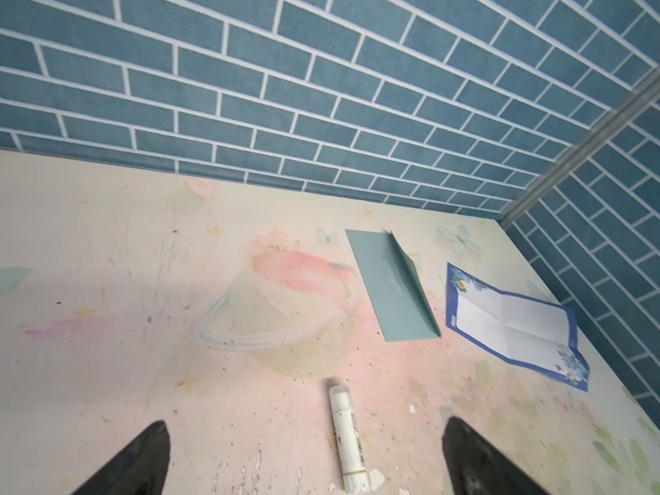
[INFO] the white stick at x=347, y=438 distance (gripper tips): 24.5 cm
